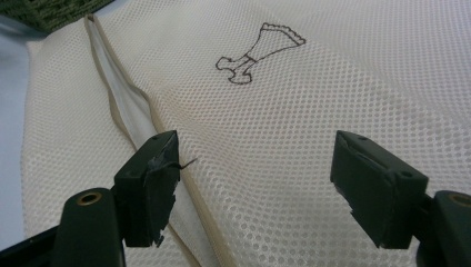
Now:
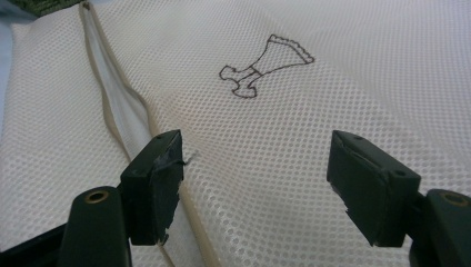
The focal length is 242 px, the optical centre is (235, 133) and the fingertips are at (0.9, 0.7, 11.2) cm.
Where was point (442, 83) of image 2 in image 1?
[439, 50]
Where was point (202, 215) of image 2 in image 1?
[213, 209]
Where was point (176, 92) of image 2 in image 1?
[176, 86]
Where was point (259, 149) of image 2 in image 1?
[257, 130]
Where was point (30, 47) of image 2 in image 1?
[44, 60]
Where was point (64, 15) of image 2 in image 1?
[72, 28]
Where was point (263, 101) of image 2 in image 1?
[258, 85]
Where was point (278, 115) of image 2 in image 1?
[272, 95]
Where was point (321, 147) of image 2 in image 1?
[321, 126]
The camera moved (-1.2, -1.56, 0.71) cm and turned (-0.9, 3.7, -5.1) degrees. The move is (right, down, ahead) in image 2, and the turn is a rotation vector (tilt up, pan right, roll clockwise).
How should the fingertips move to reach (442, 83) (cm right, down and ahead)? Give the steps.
Match in image 1: (439, 50)
Lens distortion: small
Without the rotation = (439, 50) rotated by (0.9, -3.7, 5.1) degrees = (421, 67)
Shift in x = 421 − 442 = -21 px
Pixels from centre = 421 − 235 = 186 px
Depth = (focal length × move right − pixels from centre × move ahead) ÷ shift = (242 × (-1.2) − 186 × 0.71) ÷ (-21) = (-290.4 − 132.06) ÷ (-21) = -422.46 ÷ (-21) = 20.1 cm
Right of the camera ≈ 17.4 cm
Down from the camera ≈ -4.1 cm
Offset = (right, down, depth) − fingertips = (17.4, -4.1, 20.1) − (0.9, 0.7, 11.2) = (16.5, -4.8, 8.9) cm
Between the fingers? no
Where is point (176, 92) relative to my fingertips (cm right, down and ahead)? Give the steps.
Match in image 1: (176, 86)
Lens distortion: small
Without the rotation = (176, 86) rotated by (0.9, -3.7, 5.1) degrees = (164, 75)
Shift in y = 75 − 92 = -17 px
Pixels from centre = 75 − 133 = -58 px
Depth = (focal length × move down − pixels from centre × move ahead) ÷ shift = (242 × (-1.56) − (-58) × 0.71) ÷ (-17) = (-377.52 − (-41.18)) ÷ (-17) = -336.34 ÷ (-17) = 19.8 cm
Right of the camera = (x − centre x) × depth ÷ focal length = (176 − 235) × 19.8 ÷ 242 = -4.8 cm
Down from the camera = (y − centre y) × depth ÷ focal length = (92 − 133) × 19.8 ÷ 242 = -3.4 cm
Offset = (right, down, depth) − fingertips = (-4.8, -3.4, 19.8) − (0.9, 0.7, 11.2) = (-5.7, -4.1, 8.6) cm
Between the fingers? no
